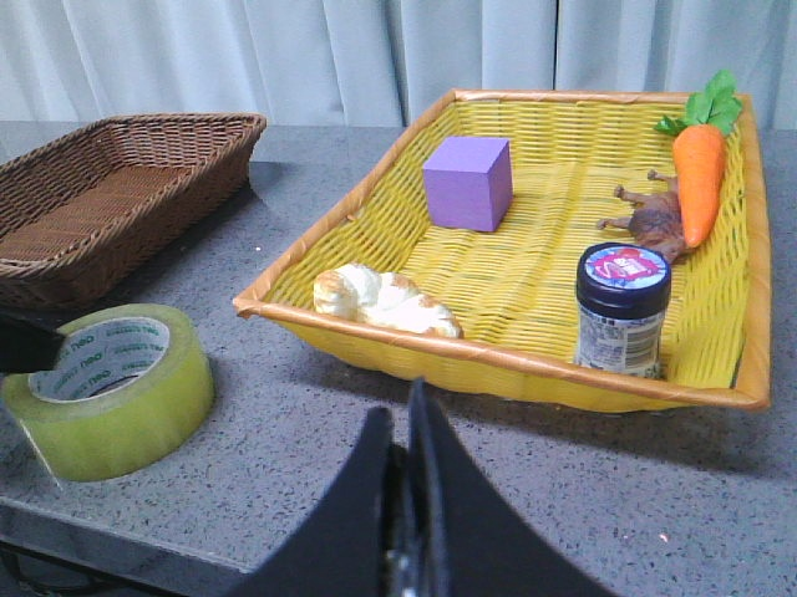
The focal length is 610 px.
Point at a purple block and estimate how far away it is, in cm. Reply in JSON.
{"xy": [468, 171], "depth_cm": 50.2}
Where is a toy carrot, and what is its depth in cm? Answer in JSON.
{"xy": [712, 111], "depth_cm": 53.3}
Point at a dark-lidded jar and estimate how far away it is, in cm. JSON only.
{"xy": [624, 280], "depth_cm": 32.0}
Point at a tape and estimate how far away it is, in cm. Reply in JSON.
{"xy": [126, 394], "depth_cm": 34.4}
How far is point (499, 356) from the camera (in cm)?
31.5
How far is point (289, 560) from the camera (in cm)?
6.8
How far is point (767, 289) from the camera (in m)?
0.341
